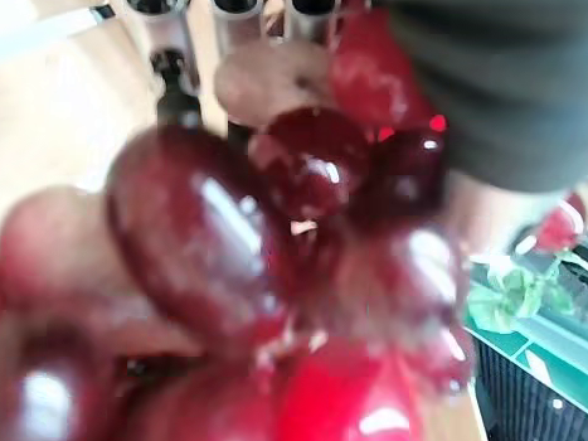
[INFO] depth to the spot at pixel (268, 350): 7.7 cm
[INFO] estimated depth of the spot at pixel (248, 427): 6.8 cm
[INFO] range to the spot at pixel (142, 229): 7.0 cm
